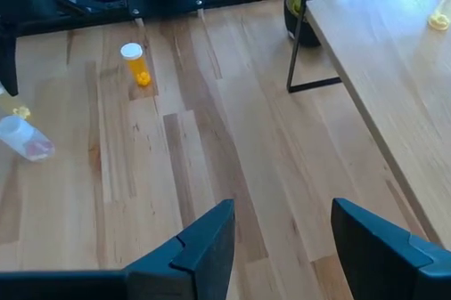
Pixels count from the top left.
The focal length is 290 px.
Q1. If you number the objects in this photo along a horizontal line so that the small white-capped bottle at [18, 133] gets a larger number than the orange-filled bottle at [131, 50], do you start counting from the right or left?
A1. Right.

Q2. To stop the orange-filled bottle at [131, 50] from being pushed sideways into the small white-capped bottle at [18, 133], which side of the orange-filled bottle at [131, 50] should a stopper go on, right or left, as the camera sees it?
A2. Left.

